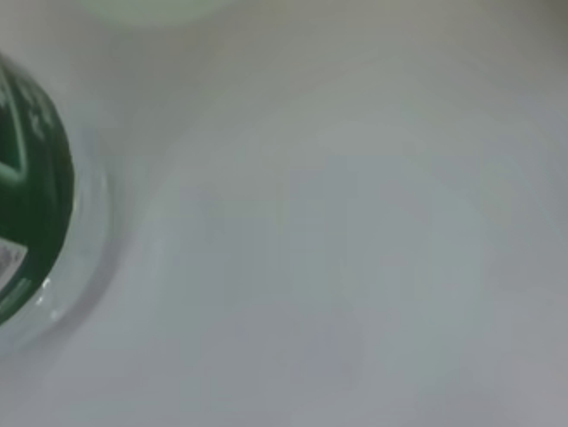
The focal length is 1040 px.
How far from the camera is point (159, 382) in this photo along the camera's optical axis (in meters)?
0.208

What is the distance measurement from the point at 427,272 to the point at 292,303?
0.089 ft

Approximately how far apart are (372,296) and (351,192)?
21mm

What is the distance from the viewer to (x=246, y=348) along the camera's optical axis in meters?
0.206

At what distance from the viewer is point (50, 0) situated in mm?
229

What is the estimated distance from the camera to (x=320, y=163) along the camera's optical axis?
0.211 metres

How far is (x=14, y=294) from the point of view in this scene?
0.180 metres

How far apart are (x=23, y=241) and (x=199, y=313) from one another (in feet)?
0.157

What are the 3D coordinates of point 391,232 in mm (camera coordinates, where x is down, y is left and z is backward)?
(4, -21, -206)

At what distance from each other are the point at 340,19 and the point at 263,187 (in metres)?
0.038

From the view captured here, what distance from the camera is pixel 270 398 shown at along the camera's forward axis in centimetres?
20.4

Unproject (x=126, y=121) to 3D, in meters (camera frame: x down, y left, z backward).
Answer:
(-0.019, 0.033, -0.220)

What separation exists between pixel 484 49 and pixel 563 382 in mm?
67

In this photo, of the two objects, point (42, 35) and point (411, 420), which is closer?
point (411, 420)

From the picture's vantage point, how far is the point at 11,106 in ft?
0.551

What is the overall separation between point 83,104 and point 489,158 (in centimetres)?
8.6

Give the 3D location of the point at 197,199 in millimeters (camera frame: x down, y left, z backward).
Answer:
(-3, 18, -214)

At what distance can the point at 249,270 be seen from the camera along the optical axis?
0.687 ft

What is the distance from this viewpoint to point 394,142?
20.9 cm
